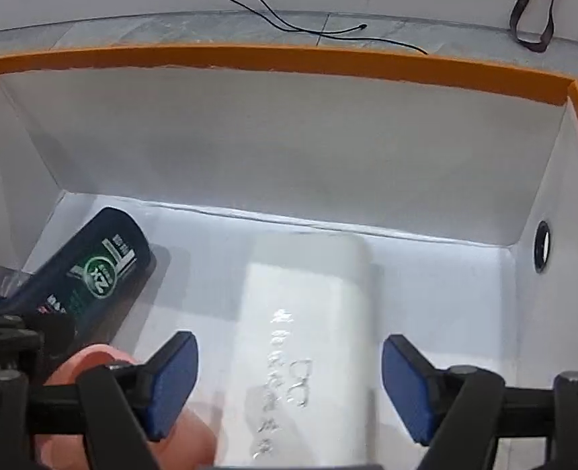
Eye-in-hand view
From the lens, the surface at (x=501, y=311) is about 23.2 centimetres away.
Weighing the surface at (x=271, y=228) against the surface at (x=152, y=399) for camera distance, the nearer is the surface at (x=152, y=399).
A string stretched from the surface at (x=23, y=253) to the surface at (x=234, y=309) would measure 14.1 centimetres.
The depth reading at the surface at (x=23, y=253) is 28.0 centimetres.
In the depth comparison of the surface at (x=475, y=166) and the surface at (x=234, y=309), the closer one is the surface at (x=475, y=166).
